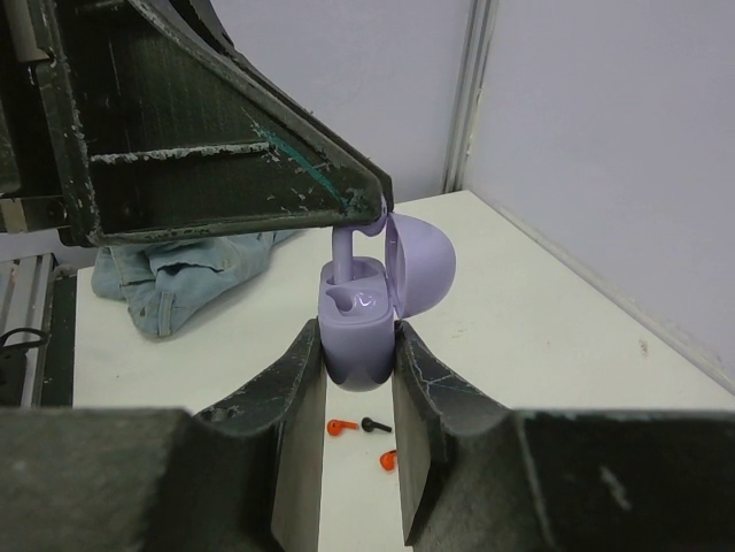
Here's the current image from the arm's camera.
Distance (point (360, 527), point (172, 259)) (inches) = 16.8
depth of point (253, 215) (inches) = 5.1
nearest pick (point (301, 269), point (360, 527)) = point (360, 527)
